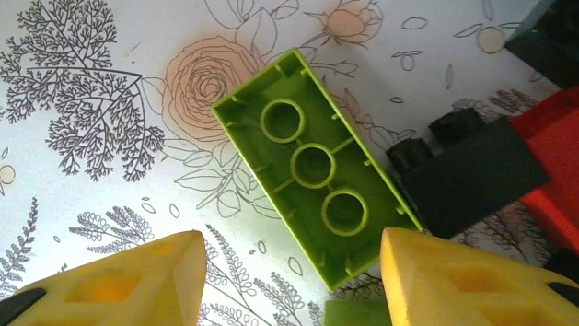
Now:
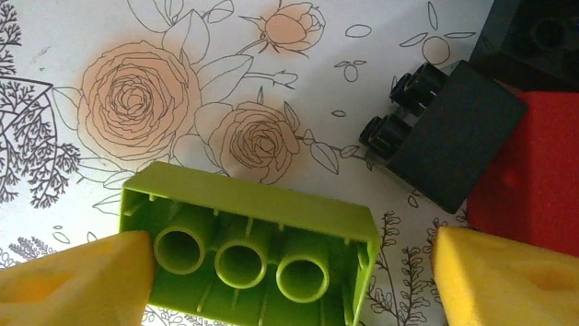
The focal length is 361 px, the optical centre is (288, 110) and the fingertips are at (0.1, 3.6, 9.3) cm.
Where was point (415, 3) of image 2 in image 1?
out of view
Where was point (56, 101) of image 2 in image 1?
[145, 90]
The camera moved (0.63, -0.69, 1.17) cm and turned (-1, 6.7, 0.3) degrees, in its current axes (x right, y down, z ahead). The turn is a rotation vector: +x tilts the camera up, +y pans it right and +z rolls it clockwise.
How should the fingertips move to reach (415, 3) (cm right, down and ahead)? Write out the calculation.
In image 1: out of view, so can't triangulate
Estimated depth ≈ 11.6 cm
Right of the camera = (x - centre x) * depth / focal length = (415 - 288) * 11.6 / 361 = 4.1 cm
Down from the camera = (y - centre y) * depth / focal length = (3 - 110) * 11.6 / 361 = -3.4 cm
Offset = (right, down, depth) - fingertips = (4.1, -3.4, 11.6) - (0.1, 3.6, 9.3) = (4.0, -7.0, 2.3) cm
Between the fingers? no
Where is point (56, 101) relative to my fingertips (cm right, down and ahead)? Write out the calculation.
In image 1: (145, 90)
Lens distortion: small
Corrected for the turn = (145, 90) rotated by (1, -6.7, -0.3) degrees = (93, 83)
Shift in x = 93 - 56 = 37 px
Pixels from centre = 93 - 288 = -195 px
Depth = (focal length * move right - pixels from centre * move ahead) / shift = (361 * 0.63 - (-195) * 1.17) / 37 = (227.43 - (-228.15)) / 37 = 455.58 / 37 = 12.3 cm
Right of the camera = (x - centre x) * depth / focal length = (56 - 288) * 12.3 / 361 = -7.9 cm
Down from the camera = (y - centre y) * depth / focal length = (101 - 110) * 12.3 / 361 = -0.3 cm
Offset = (right, down, depth) - fingertips = (-7.9, -0.3, 12.3) - (0.1, 3.6, 9.3) = (-8.0, -3.9, 3.0) cm
Between the fingers? no
